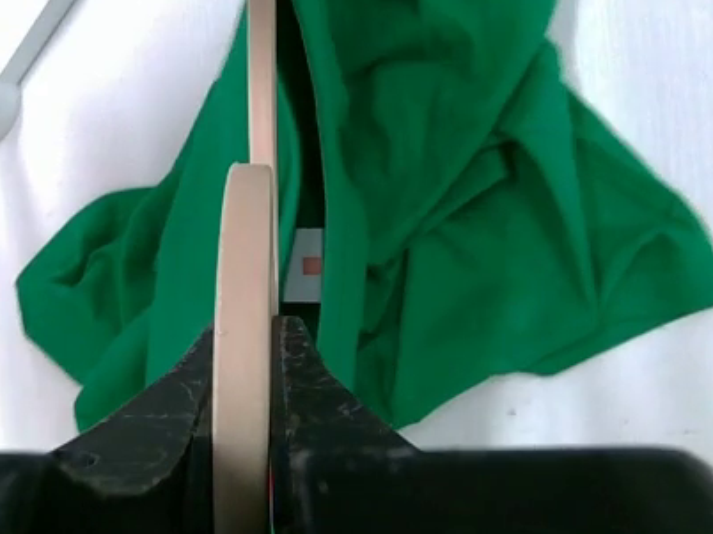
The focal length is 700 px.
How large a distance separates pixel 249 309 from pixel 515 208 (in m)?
0.239

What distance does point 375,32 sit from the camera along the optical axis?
1.021ft

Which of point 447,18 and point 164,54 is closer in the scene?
point 447,18

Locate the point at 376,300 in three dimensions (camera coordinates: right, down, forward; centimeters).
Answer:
(0.9, 1.6, 33.9)

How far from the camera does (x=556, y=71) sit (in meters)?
0.300

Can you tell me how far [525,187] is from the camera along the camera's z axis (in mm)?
316

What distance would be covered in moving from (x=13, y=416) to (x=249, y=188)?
1.363 ft

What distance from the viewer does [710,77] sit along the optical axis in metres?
0.304

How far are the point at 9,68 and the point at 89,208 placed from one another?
0.354 feet

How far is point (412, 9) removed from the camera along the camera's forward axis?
30.6cm

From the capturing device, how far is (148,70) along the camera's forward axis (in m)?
0.399

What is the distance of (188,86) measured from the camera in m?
0.389

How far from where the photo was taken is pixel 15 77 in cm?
42.8

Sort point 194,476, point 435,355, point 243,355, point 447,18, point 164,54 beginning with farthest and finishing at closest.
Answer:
point 164,54 > point 435,355 > point 447,18 > point 243,355 > point 194,476

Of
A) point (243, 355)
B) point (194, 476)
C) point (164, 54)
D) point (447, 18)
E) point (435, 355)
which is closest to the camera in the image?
point (194, 476)

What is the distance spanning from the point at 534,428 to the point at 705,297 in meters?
0.093

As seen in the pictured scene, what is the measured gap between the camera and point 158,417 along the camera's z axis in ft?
0.287

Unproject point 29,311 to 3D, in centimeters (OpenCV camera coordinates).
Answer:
(-20.8, 2.8, 42.2)

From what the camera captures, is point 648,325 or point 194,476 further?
point 648,325

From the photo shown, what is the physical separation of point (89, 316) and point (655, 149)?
30.7 centimetres

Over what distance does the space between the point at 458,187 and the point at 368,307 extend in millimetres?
71

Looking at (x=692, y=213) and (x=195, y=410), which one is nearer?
(x=195, y=410)

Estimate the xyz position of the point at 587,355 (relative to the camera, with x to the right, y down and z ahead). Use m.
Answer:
(0.103, 0.040, 0.323)
